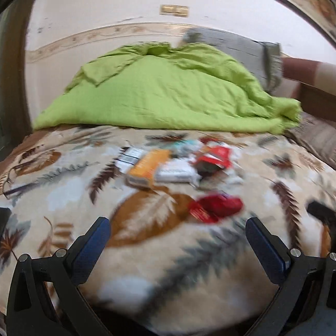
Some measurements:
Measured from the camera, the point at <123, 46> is 24.6 inches away.
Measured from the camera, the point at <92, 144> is 18.2 inches away.
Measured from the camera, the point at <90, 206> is 9.3 inches away.
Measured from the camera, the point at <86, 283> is 5.5 inches away.
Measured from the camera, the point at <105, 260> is 6.6 inches away.
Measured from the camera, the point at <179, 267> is 6.7 inches away.
